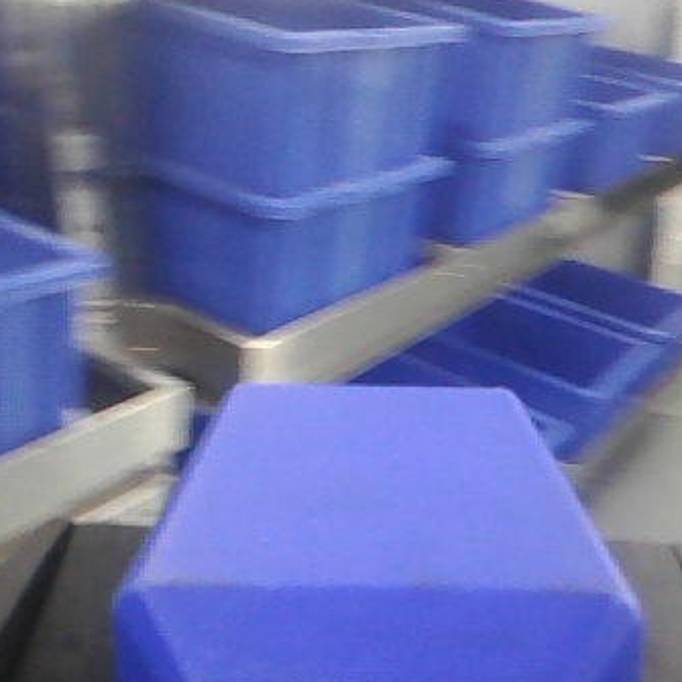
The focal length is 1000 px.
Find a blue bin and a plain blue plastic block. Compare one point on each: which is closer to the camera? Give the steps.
Blue bin: at (377, 623), depth ≈ 8.1 cm
Plain blue plastic block: at (251, 261), depth ≈ 102.8 cm
Comparison: 8.1 < 102.8
Closer to the camera: blue bin
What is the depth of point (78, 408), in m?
0.868
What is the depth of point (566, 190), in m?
1.758
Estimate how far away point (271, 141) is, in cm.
97.9
